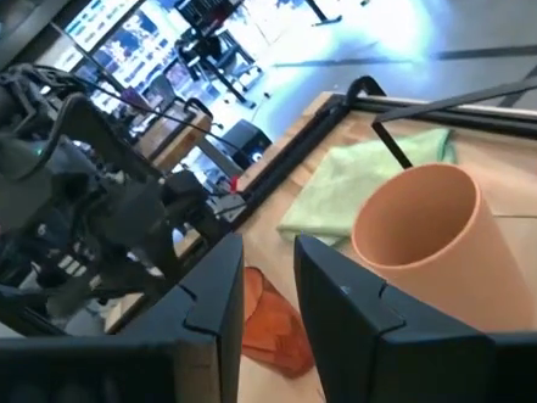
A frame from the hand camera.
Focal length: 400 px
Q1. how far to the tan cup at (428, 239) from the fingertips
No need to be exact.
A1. 231 millimetres

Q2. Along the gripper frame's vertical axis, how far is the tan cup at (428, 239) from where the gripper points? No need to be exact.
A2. 88 millimetres down

